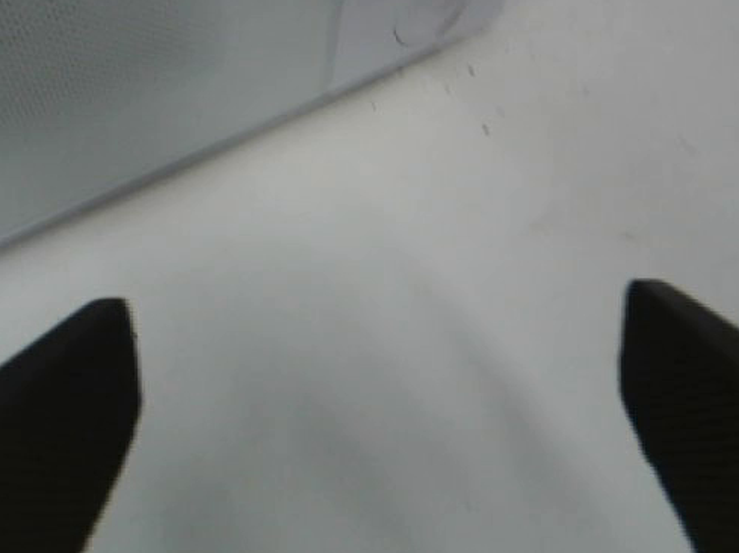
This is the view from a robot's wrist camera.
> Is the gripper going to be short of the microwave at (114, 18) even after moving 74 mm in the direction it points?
yes
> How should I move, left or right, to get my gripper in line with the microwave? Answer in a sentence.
To center on the microwave, the arm must translate left.
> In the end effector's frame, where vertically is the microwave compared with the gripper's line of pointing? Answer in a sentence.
In the tool frame, the up-or-down offset from the tool line to the microwave is 43 mm up.
